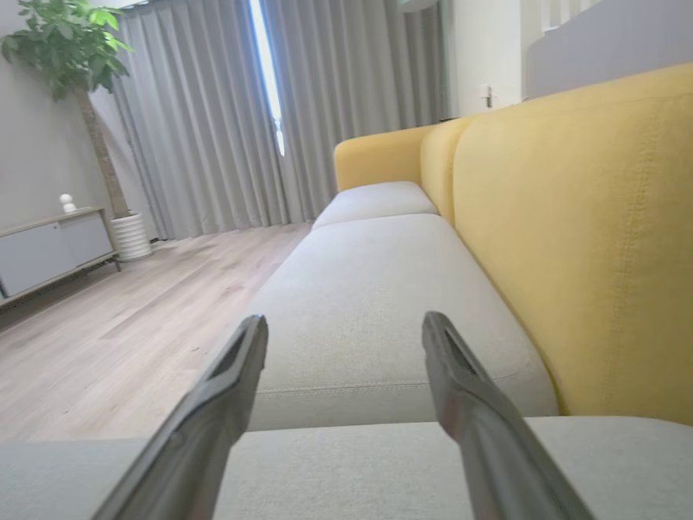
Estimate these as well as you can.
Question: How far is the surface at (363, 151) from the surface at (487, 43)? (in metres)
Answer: 0.97

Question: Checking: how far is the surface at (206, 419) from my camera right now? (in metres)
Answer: 0.07

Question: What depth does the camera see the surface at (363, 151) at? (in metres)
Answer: 2.65

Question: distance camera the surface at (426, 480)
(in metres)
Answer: 0.30

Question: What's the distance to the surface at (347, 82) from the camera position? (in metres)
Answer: 3.34

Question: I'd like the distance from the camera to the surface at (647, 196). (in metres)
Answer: 0.39

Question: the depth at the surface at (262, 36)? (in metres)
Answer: 3.31

